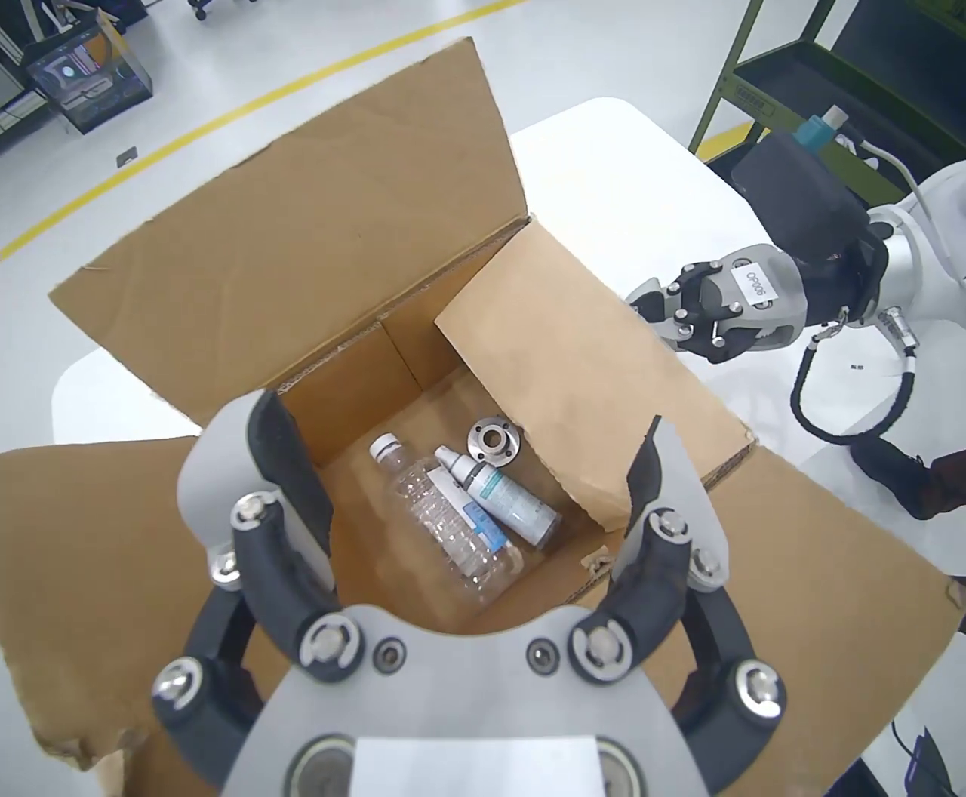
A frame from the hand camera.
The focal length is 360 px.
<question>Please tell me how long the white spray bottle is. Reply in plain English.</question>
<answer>The longest measurement of the white spray bottle is around 5.2 inches.</answer>
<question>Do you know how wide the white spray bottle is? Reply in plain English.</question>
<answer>The estimated width of the white spray bottle is 1.4 inches.</answer>
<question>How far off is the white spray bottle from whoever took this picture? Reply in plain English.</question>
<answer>In camera coordinates, the white spray bottle has a depth of 12.9 inches.</answer>
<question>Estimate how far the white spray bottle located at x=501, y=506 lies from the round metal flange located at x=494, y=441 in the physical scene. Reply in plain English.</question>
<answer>From the round metal flange to the white spray bottle it is 2.7 inches.</answer>
